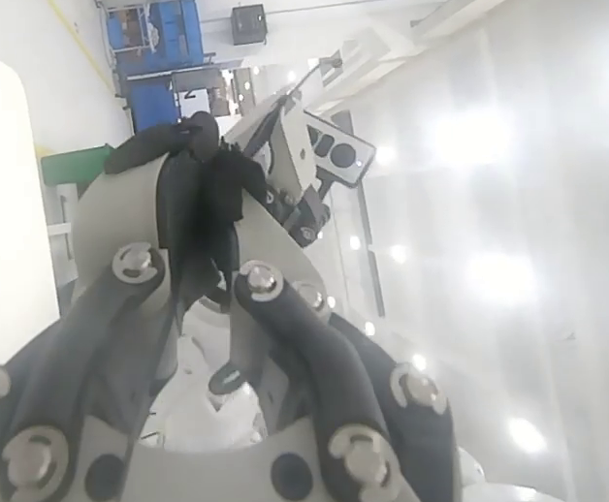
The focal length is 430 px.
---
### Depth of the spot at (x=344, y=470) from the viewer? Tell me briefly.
6.9 cm.

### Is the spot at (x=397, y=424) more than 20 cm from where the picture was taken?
nope

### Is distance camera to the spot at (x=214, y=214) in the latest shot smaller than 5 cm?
nope

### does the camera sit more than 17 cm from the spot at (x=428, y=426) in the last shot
nope

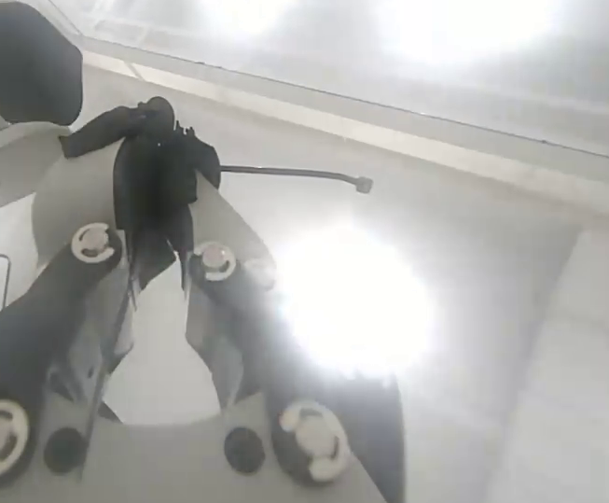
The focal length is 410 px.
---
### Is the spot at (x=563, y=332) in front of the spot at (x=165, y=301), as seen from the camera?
yep

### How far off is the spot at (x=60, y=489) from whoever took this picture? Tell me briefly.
Estimated at 6.2 cm.

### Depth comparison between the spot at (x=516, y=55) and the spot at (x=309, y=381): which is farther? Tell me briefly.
The more distant is the spot at (x=516, y=55).

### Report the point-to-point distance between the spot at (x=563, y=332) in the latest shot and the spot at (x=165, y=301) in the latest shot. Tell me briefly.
Around 188.7 cm, point to point.

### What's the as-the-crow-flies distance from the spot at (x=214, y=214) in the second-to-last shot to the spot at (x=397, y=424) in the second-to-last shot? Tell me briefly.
Looks like 6.5 cm.

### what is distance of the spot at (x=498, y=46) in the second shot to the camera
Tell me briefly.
Roughly 234.2 cm.

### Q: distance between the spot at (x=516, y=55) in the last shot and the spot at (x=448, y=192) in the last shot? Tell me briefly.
About 74.5 cm.

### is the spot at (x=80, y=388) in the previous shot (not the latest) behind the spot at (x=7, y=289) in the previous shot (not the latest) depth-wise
nope

